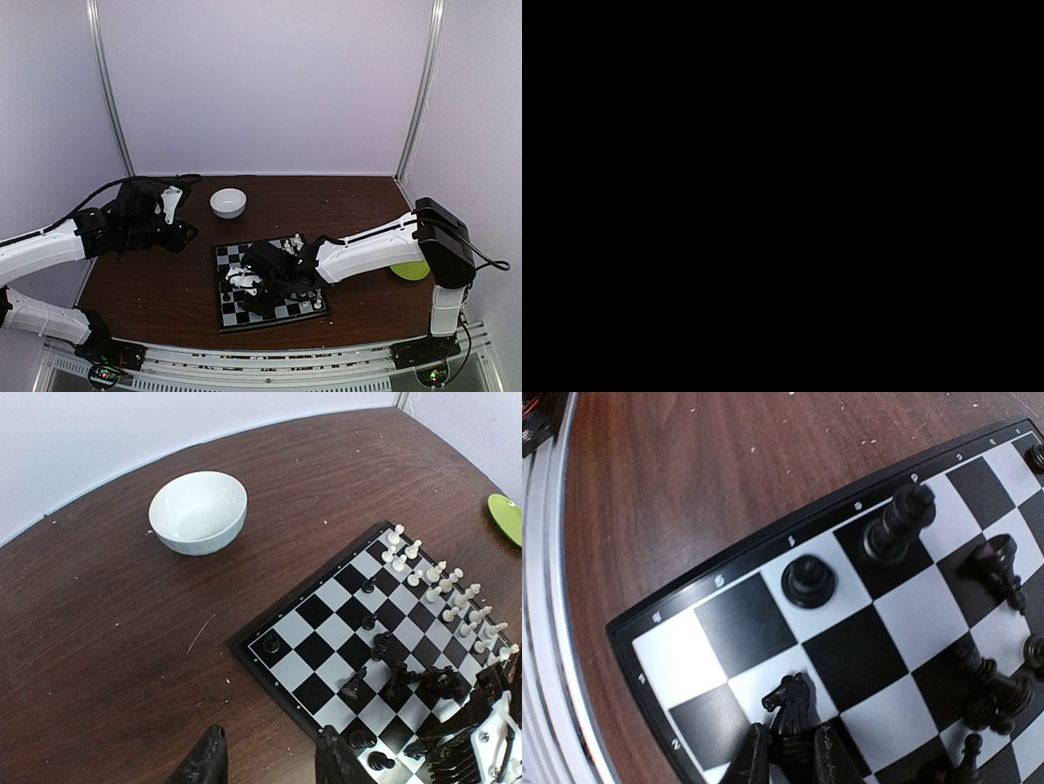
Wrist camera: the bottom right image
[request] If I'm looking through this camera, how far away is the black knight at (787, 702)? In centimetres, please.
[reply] 9.5 centimetres.
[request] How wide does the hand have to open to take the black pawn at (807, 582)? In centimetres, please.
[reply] 1.9 centimetres.
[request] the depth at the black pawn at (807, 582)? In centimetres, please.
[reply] 9.8 centimetres.
